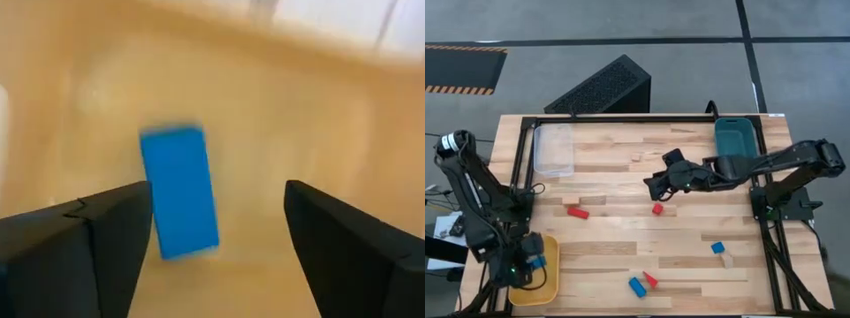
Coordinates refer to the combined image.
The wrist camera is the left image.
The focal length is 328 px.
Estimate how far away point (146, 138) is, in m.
0.159
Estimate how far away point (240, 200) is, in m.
0.201
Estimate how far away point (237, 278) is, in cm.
18.4
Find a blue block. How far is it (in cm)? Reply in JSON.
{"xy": [180, 192], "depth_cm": 16.3}
